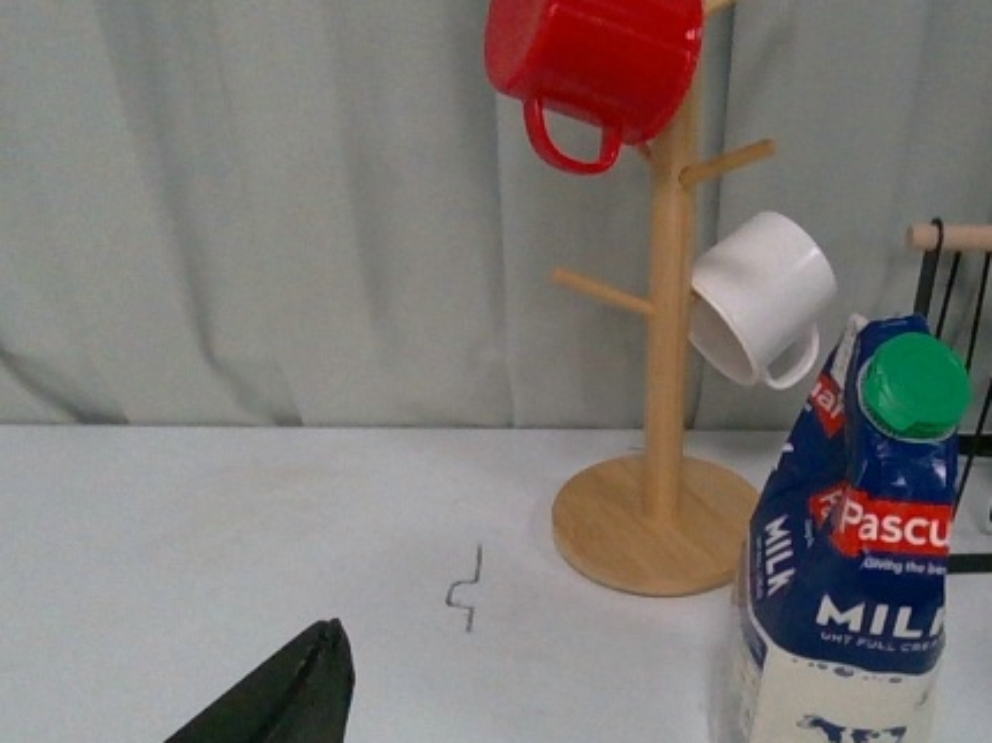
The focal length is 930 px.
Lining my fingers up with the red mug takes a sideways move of 21 mm left.
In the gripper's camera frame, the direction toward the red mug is up.
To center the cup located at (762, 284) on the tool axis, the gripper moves 60 mm right and 97 mm down.
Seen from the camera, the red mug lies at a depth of 357 mm.
